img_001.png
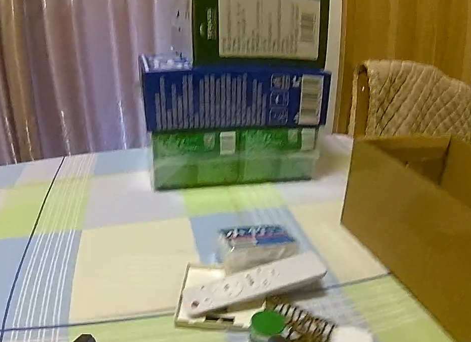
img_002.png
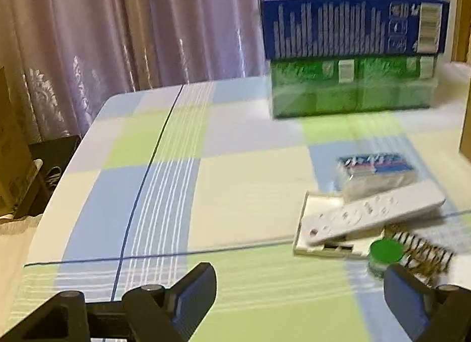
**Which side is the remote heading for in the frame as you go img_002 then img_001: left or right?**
Left

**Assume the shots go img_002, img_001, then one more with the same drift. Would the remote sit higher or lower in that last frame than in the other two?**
Lower

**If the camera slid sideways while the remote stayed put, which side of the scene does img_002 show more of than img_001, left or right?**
Left

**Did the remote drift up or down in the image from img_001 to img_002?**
Up

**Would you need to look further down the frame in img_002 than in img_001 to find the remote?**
No

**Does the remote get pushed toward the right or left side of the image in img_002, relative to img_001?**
Right

